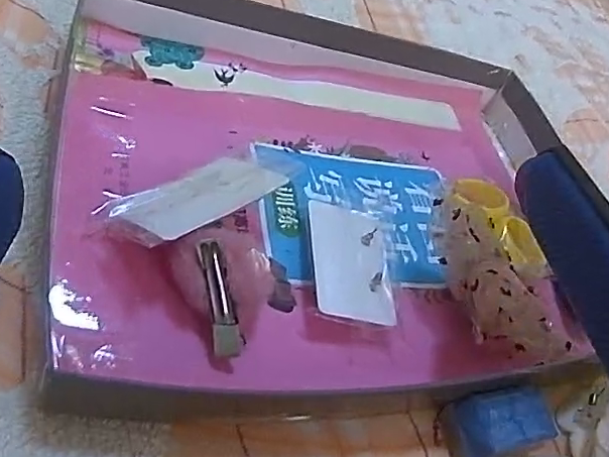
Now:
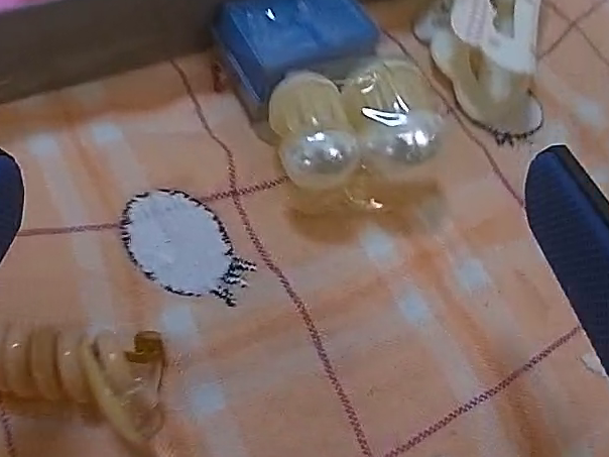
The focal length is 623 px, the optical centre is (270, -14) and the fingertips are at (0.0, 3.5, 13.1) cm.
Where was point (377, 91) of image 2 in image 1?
out of view
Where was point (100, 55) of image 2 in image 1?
[368, 407]
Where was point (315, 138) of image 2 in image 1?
out of view
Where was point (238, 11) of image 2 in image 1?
[483, 406]
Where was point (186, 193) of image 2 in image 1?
out of view
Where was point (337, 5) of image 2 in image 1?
[537, 410]
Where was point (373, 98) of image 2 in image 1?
out of view
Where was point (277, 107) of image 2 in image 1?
out of view
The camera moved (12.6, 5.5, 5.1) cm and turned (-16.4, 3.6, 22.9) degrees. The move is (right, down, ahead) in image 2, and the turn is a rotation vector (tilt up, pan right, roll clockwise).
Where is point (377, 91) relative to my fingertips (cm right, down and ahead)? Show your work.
In image 1: out of view, so can't triangulate
Depth by eye ≈ 15.6 cm
Right of the camera = (x - centre x) * depth / focal length = (377 - 270) * 15.6 / 623 = 2.7 cm
Down from the camera = (y - centre y) * depth / focal length = (91 - (-14)) * 15.6 / 623 = 2.6 cm
From the fingertips = (right, down, depth) - fingertips = (2.7, 2.6, 15.6) - (0.0, 3.5, 13.1) = (2.7, -0.9, 2.5) cm
Between the fingers? no
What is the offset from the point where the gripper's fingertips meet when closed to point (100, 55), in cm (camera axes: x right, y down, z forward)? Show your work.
In image 1: (368, 407)
Lens distortion: too large to triangulate
Depth by eye ≈ 17.8 cm
Right of the camera ≈ -5.0 cm
Down from the camera ≈ 2.1 cm
From the fingertips = (right, down, depth) - fingertips = (-5.0, 2.1, 17.8) - (0.0, 3.5, 13.1) = (-5.0, -1.4, 4.7) cm
Between the fingers? no
